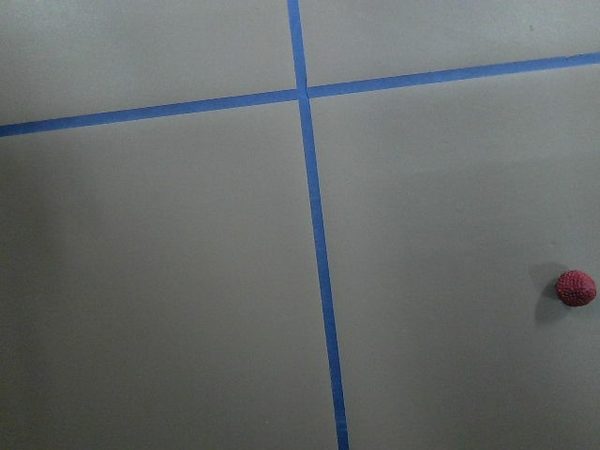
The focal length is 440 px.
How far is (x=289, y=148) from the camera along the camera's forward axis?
1.275 ft

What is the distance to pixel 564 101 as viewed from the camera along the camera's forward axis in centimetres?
38.3

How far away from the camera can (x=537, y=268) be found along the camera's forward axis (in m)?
0.390

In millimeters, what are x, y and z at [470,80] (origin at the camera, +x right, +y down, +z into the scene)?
(149, -130, 384)

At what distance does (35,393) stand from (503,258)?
17.51 inches

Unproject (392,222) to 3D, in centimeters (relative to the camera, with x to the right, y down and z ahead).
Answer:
(8.2, -0.4, 39.0)

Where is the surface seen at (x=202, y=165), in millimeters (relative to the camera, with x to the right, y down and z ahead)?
(-88, -56, 390)

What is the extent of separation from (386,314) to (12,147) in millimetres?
370

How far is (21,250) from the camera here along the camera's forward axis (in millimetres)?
396

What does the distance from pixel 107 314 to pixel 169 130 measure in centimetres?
17.6

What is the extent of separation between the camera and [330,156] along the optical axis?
38.9 cm

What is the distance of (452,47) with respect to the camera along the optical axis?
1.257ft

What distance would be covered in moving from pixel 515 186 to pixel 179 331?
32.8 cm

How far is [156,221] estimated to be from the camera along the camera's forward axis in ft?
1.289

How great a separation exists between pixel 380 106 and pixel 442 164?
2.99 inches

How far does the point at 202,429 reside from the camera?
400mm

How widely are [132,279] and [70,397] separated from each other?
124mm

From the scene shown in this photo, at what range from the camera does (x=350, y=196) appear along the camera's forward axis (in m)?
0.390
